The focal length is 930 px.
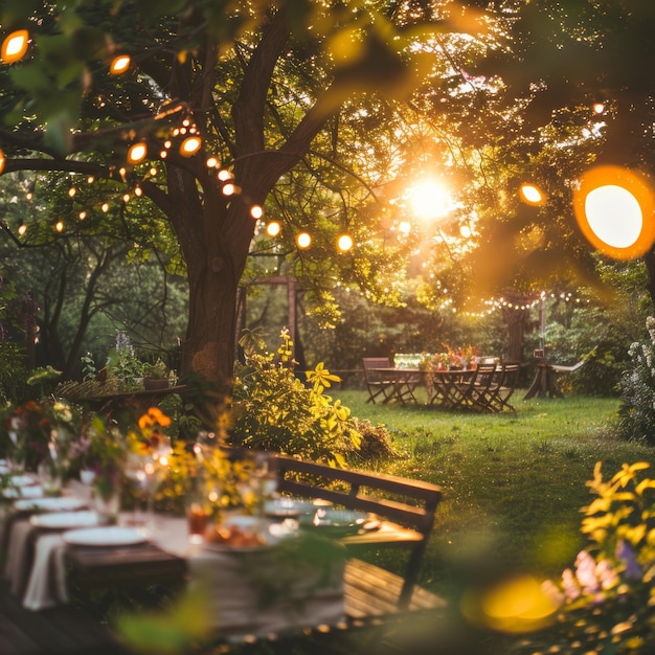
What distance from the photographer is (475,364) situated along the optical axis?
18.9 metres

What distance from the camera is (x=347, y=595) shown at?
360 centimetres

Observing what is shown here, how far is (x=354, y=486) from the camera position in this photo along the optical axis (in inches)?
200

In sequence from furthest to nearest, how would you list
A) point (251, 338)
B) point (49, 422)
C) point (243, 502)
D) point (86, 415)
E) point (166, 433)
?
point (251, 338) > point (166, 433) > point (86, 415) > point (49, 422) > point (243, 502)

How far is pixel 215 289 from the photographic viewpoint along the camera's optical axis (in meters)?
8.92

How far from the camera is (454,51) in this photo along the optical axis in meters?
11.1

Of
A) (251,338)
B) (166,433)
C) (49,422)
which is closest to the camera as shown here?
(49,422)

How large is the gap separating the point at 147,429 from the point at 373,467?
6.42m

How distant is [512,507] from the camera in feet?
27.3

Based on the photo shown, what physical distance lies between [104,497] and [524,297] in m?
21.3

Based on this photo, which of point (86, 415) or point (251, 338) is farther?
point (251, 338)

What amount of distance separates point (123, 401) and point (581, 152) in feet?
16.6

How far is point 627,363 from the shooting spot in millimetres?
14352

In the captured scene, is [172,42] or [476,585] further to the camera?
[476,585]

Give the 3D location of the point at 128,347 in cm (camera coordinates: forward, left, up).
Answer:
(1385, 295, -30)

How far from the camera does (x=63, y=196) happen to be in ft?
40.3

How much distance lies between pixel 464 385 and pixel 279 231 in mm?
7276

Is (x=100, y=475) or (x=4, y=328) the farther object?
(x=4, y=328)

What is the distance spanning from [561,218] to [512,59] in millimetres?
1692

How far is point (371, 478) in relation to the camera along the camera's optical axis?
187 inches

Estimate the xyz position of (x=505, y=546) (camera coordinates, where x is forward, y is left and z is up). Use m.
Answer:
(6.77, -1.29, -1.59)

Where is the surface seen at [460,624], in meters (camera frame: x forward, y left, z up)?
(4.23, -0.60, -1.34)

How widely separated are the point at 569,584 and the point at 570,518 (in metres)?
4.53
